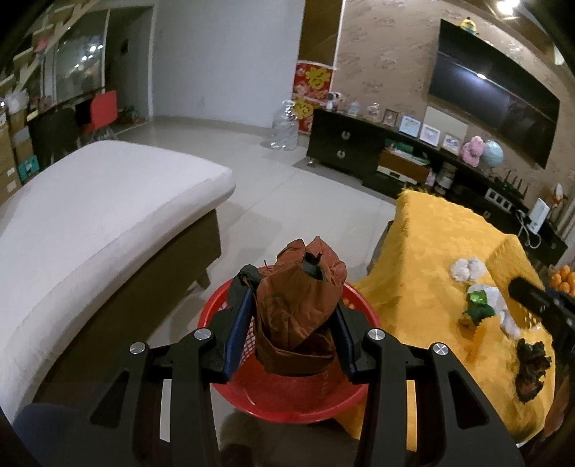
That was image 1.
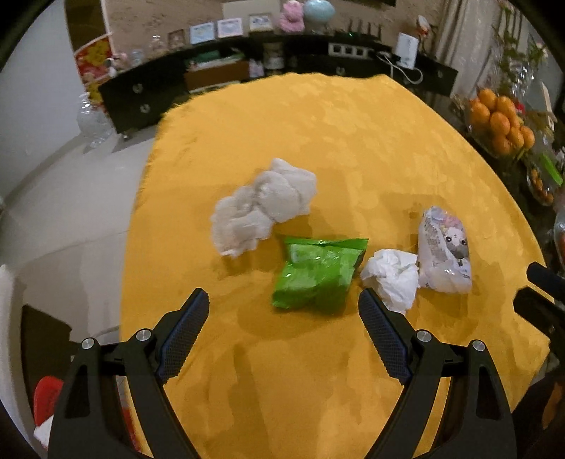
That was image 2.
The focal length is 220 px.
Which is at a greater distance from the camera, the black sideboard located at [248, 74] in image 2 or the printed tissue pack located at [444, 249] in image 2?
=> The black sideboard is farther.
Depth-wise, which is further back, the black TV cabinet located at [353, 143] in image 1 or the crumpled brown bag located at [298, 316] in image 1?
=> The black TV cabinet is the farther one.
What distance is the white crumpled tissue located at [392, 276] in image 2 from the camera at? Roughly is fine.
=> Looks like 13 centimeters.
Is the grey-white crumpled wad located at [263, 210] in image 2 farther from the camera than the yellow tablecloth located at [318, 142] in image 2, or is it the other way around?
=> Looks like the yellow tablecloth.
